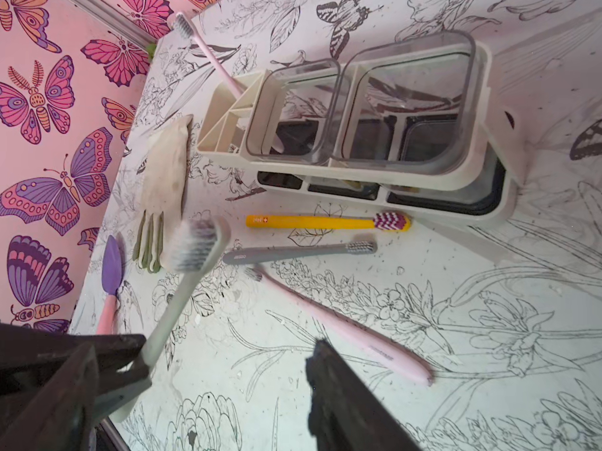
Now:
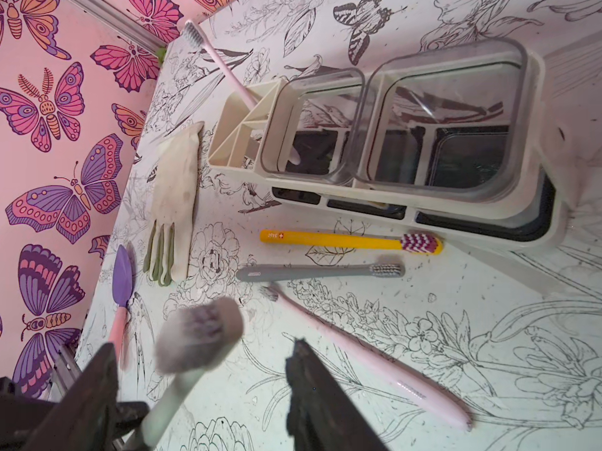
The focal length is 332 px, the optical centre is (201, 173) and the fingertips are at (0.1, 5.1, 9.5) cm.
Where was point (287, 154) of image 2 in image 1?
[271, 140]
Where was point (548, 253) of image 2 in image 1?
[500, 226]
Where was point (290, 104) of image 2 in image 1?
[273, 93]
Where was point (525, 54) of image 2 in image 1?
[474, 44]
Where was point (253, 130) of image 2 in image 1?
[239, 118]
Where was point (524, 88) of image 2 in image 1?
[473, 73]
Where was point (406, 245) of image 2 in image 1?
[378, 223]
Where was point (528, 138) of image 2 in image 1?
[476, 117]
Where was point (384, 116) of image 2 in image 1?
[358, 103]
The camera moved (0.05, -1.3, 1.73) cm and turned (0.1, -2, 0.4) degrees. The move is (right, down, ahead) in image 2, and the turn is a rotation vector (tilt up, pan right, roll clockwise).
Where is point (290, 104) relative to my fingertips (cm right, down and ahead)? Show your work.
Match in image 1: (273, 93)
Lens distortion: small, but non-square pixels can throw off triangulation
Depth ≈ 28.0 cm
Right of the camera ≈ 7.5 cm
Down from the camera ≈ -5.4 cm
From the fingertips = (right, down, depth) - fingertips = (7.5, -5.4, 28.0) - (0.1, 5.1, 9.5) = (7.4, -10.5, 18.5) cm
Between the fingers? no
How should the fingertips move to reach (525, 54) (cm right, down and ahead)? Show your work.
Match in image 1: (474, 44)
Lens distortion: small
Corrected for the turn = (474, 44) rotated by (-0.1, 2, -0.4) degrees = (493, 39)
Parallax in x = 493 - 525 = -32 px
Pixels from centre = 493 - 201 = 292 px
Depth = (focal length × move right - pixels from centre × move ahead) / parallax = (332 × 0.05 - 292 × 1.73) / (-32) = (16.6 - 505.16) / (-32) = -488.56 / (-32) = 15.3 cm
Right of the camera ≈ 15.0 cm
Down from the camera ≈ -5.0 cm
From the fingertips = (right, down, depth) - fingertips = (15.0, -5.0, 15.3) - (0.1, 5.1, 9.5) = (14.9, -10.1, 5.8) cm
Between the fingers? no
